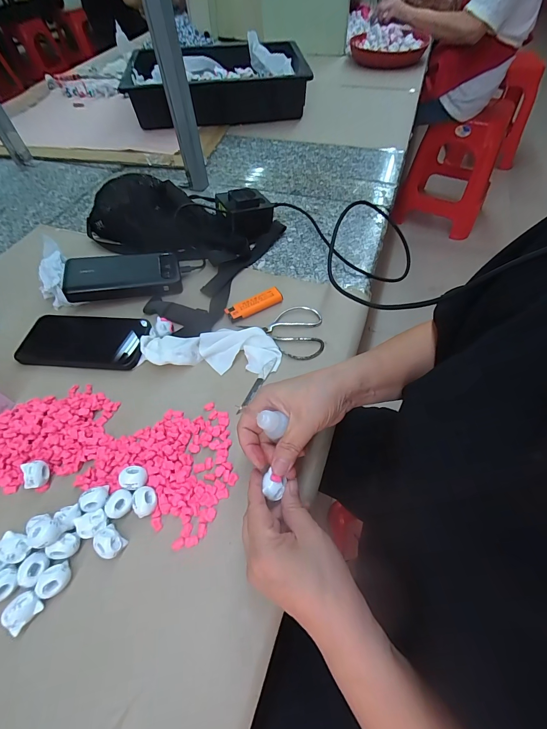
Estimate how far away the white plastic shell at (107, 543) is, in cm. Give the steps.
Endpoints: (96, 553), (119, 534)
Actual size ≈ 2.7 cm
Apparent size = sqrt((119 - 96)^2 + (553 - 534)^2) = 30 px
Focal length ≈ 320 px
Depth = focal length * actual size / apparent size = 320 * 2.7 / 30 = 28.8 cm
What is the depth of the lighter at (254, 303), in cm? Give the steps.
Endpoints: (228, 316), (281, 293)
Actual size ≈ 8.0 cm
Apparent size = sqrt((281 - 228)^2 + (316 - 293)^2) = 58 px
Depth = focal length * actual size / apparent size = 320 * 8.0 / 58 = 44.1 cm
